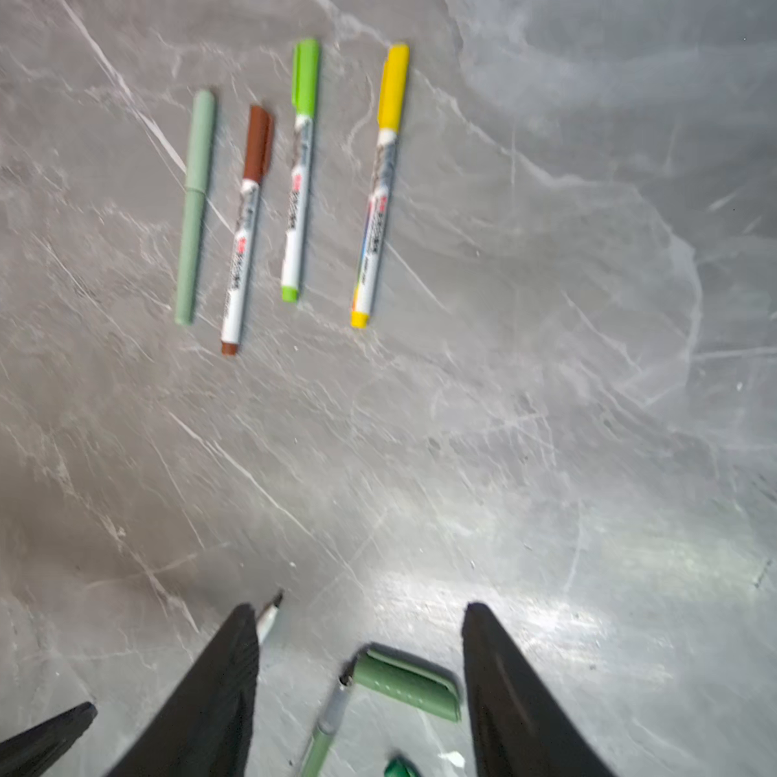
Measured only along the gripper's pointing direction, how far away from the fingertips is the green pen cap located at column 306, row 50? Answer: 24.3 centimeters
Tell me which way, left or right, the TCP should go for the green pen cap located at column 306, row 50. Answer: left
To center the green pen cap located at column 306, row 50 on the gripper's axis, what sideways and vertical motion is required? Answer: left 3.3 centimeters; up 13.4 centimeters
